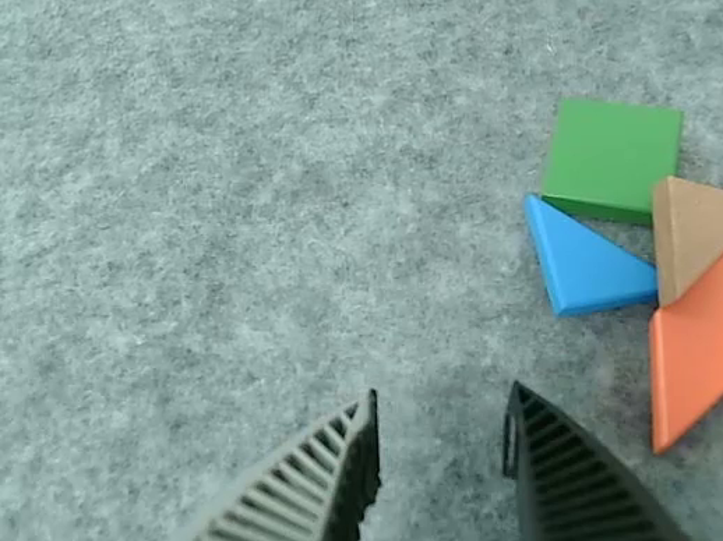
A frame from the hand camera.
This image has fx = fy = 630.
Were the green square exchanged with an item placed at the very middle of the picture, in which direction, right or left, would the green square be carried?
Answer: Left
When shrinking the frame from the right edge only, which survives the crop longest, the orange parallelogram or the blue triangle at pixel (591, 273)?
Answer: The blue triangle
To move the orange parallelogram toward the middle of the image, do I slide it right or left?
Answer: Left
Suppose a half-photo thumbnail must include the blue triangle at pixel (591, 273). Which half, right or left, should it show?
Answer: Right
